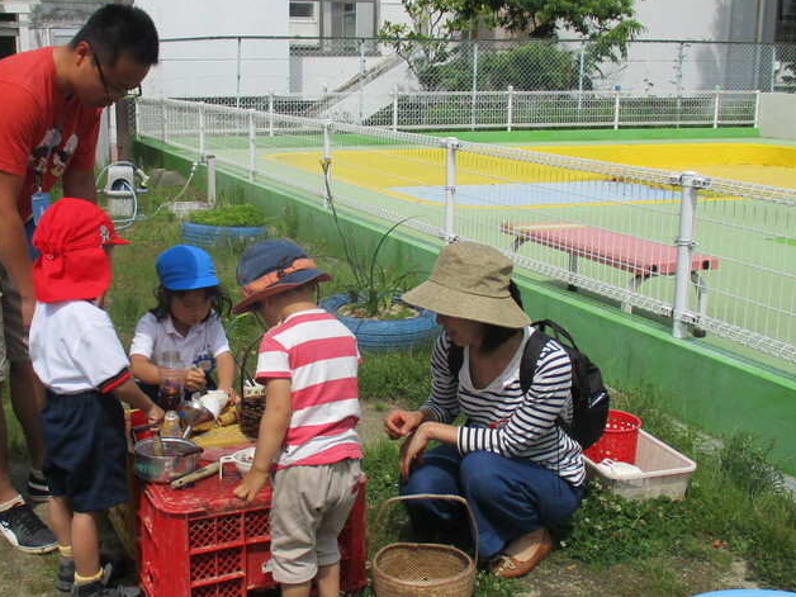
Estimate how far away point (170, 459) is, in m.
3.088
